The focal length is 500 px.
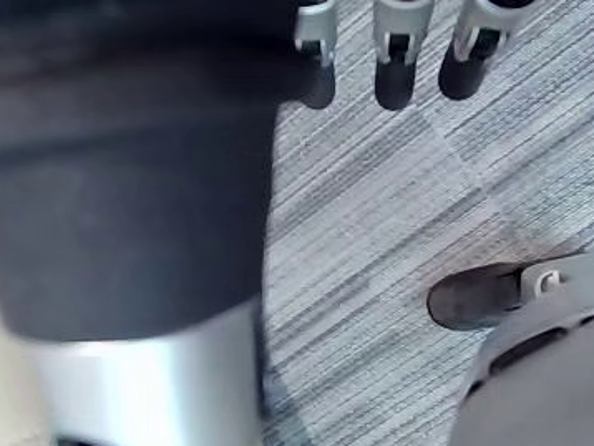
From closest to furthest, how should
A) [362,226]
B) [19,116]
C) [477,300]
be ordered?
1. [19,116]
2. [477,300]
3. [362,226]

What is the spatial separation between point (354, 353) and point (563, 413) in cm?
46.3

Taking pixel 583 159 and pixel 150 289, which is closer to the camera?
pixel 150 289

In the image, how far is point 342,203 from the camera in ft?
2.155

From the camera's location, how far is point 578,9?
58.9cm

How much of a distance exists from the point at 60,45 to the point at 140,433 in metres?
0.048

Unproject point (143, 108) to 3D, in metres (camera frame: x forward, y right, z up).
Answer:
(0.052, -0.016, 0.012)

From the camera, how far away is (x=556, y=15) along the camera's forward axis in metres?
0.596

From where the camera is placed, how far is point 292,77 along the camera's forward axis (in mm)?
62

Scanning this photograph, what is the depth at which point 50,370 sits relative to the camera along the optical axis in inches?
2.49

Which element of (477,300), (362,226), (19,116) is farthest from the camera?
(362,226)

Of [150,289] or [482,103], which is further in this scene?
[482,103]

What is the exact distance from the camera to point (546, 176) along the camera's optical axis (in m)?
0.576

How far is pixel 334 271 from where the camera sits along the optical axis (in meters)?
0.646

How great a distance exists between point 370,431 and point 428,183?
312mm

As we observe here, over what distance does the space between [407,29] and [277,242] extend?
0.545 metres

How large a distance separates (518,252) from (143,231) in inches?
23.00

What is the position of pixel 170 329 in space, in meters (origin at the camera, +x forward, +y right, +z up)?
(0.063, -0.016, -0.013)

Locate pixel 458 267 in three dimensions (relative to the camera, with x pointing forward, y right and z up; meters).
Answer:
(0.595, 0.195, -0.054)

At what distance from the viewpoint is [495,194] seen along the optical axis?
59.3cm

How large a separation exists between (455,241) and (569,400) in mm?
441

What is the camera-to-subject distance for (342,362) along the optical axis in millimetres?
625
